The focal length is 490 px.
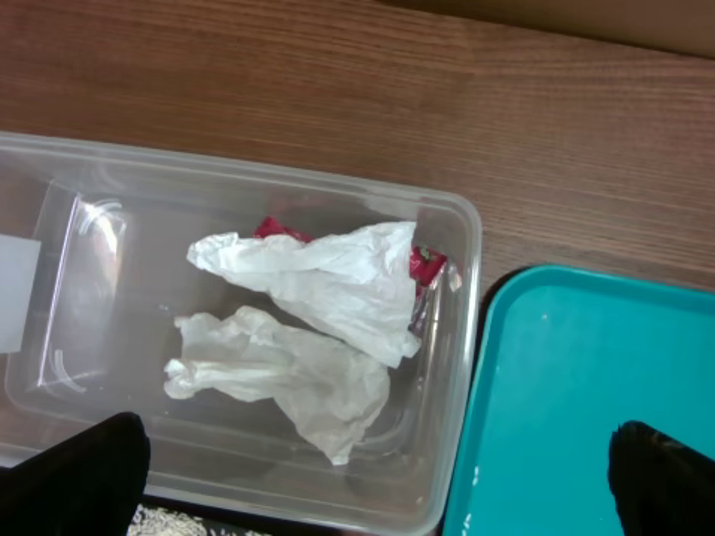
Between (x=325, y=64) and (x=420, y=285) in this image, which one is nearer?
(x=420, y=285)

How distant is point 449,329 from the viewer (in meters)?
0.351

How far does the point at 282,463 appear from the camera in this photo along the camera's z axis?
353 mm

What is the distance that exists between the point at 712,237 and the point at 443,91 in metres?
0.230

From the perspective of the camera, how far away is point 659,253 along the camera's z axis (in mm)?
347

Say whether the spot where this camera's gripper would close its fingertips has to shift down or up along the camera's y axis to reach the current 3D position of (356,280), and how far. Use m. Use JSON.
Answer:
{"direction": "up", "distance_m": 0.026}

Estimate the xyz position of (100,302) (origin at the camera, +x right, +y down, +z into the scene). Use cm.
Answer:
(-19.9, 2.7, 38.5)

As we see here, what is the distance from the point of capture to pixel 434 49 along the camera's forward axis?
37.8cm

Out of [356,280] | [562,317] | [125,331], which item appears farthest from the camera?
[125,331]

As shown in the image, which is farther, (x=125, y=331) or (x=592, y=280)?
(x=125, y=331)

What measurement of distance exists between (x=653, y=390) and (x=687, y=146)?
18.5 cm

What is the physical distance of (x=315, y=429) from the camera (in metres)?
0.331

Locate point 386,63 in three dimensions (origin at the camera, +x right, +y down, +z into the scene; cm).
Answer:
(2.3, -16.2, 38.1)

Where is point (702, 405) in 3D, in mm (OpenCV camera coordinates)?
(248, 99, 332)

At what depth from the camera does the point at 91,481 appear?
7.9cm

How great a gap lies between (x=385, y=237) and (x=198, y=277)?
15.5cm

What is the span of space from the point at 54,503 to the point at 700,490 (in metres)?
0.094

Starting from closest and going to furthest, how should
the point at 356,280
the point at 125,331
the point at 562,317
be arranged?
the point at 356,280, the point at 562,317, the point at 125,331

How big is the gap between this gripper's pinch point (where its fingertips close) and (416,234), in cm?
24.2

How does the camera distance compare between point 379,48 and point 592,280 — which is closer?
point 592,280

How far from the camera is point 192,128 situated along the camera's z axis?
0.395 meters

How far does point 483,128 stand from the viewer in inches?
14.52

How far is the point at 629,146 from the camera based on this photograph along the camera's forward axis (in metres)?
0.356

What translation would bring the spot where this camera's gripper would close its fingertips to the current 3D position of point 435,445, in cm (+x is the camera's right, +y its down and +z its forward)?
(4.3, 7.3, 19.2)

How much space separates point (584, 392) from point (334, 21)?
1.132 ft

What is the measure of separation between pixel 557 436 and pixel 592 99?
0.839ft

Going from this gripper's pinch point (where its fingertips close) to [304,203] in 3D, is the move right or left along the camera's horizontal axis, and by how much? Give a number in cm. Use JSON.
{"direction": "left", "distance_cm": 3.7}
